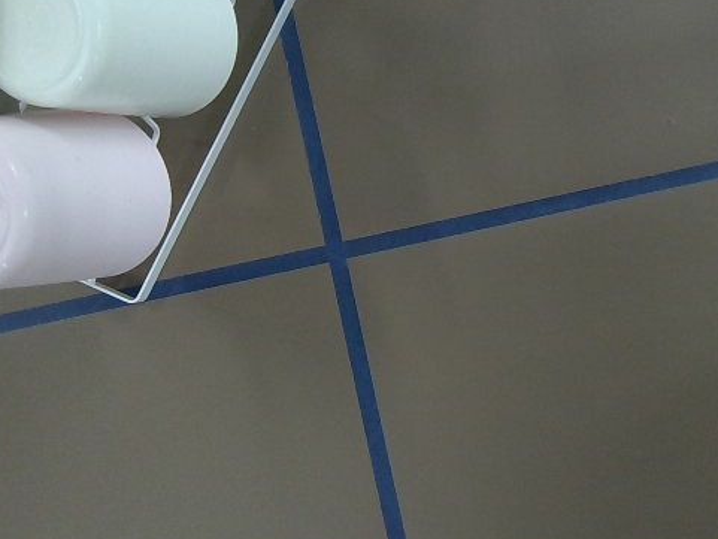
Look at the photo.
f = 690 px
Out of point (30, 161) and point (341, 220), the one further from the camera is point (341, 220).
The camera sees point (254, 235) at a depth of 39.4 cm.
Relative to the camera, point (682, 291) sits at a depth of 39.1 cm.
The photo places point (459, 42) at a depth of 39.4 cm.
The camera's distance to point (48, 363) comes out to 39.4 cm.
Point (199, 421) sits 39.3 cm from the camera.
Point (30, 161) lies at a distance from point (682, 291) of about 33.7 cm.
